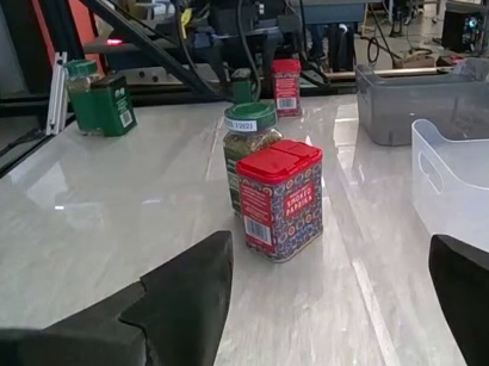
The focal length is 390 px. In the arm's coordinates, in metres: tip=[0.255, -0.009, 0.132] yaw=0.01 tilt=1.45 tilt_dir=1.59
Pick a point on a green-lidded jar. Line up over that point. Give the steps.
Green-lidded jar: at (252, 136)
Spot straight below the gripper: below the image
Gap right in the image ≈ -0.051 m
Gap up in the image ≈ 0.219 m
Image right, in the arm's axes = (cos(yaw), sin(yaw)) = (cos(0.01), sin(0.01)) = (1.000, 0.010)
Image up, in the arm's axes = (-sin(yaw), cos(yaw)) = (-0.010, 1.000)
Move = gap right * image right + gap up * image up = -0.051 * (1.000, 0.010) + 0.219 * (-0.010, 1.000) = (-0.053, 0.218) m
Goal = tip + move = (0.255, -0.009) + (-0.053, 0.218) = (0.202, 0.209) m
Length of the move = sqrt((-0.053)^2 + 0.218^2) = 0.224 m
Lined up to begin with (within 0.02 m)? 0.224 >= 0.02, so no
